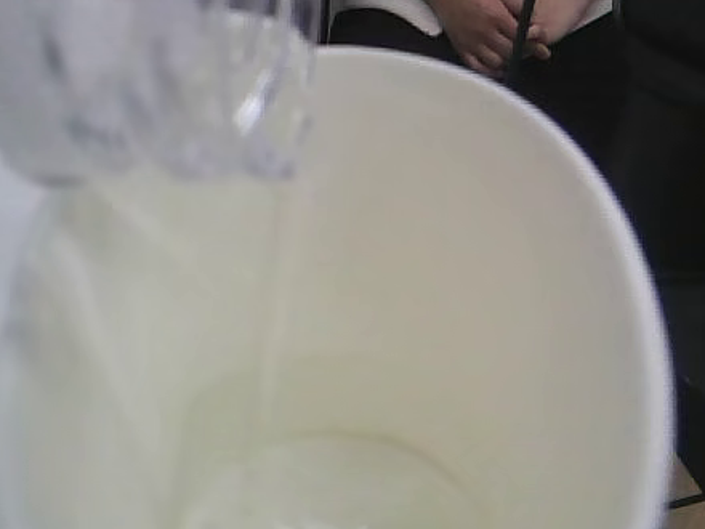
So which is further, the point at column 499, row 21 or the point at column 646, row 209?
the point at column 499, row 21
Which one is farther, camera-wise: the point at column 660, row 45 or the point at column 350, row 32?
the point at column 350, row 32
Camera-to-point at column 659, row 82 range?
32.6 centimetres
What's the z-distance of the point at column 694, row 331 from the camera?
34.8 centimetres
